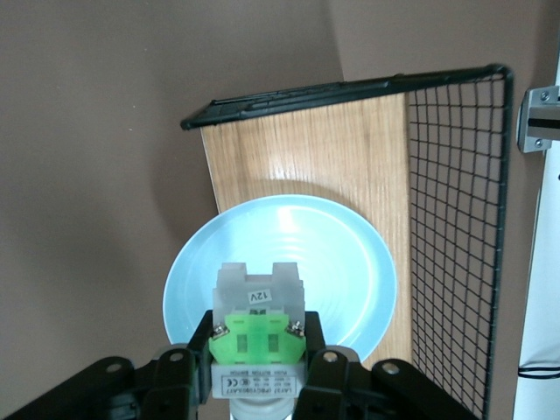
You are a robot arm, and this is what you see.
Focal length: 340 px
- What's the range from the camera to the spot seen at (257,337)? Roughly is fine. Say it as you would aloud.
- Thirteen centimetres
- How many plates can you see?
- One plate
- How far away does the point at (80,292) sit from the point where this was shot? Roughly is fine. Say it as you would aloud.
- Forty-three centimetres
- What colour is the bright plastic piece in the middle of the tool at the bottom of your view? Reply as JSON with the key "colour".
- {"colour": "green"}
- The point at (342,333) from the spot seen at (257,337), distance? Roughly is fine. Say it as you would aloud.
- Twenty centimetres
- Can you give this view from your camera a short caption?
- A robot's tool in front of a light blue plate, with a wooden panel and black wire mesh behind it.
